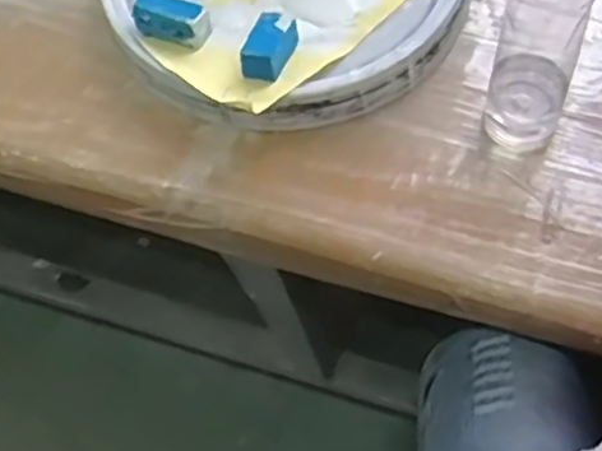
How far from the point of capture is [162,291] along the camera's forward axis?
109.2 cm

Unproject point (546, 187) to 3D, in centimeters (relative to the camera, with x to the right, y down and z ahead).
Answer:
(17.6, -2.7, 50.0)

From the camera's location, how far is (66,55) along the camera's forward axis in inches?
23.37

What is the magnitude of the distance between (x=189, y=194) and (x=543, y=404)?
0.955 feet

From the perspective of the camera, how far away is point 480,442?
50.6 cm

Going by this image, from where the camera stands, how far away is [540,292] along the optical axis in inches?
18.45

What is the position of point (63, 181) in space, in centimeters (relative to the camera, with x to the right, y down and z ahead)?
(-17.1, -3.4, 55.6)

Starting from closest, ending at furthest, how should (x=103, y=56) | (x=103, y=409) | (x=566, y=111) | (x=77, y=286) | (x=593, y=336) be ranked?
(x=593, y=336) < (x=566, y=111) < (x=103, y=56) < (x=77, y=286) < (x=103, y=409)

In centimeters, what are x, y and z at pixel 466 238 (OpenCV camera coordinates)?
(11.4, 0.9, 48.8)

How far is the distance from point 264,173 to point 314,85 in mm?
73

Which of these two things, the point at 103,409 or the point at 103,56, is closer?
the point at 103,56

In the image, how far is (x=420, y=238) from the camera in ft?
1.614

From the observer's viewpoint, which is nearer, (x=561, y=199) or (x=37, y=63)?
(x=561, y=199)

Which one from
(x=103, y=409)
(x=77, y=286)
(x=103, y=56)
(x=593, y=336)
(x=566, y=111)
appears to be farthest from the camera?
(x=103, y=409)

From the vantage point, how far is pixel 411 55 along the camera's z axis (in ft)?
1.712

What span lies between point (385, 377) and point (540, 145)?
54.8 centimetres

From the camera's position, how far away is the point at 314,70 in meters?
0.526

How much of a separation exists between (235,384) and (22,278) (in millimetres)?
350

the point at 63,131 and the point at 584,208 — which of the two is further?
the point at 63,131

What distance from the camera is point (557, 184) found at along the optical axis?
499 mm

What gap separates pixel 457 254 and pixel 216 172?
7.20 inches

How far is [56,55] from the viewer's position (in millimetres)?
596
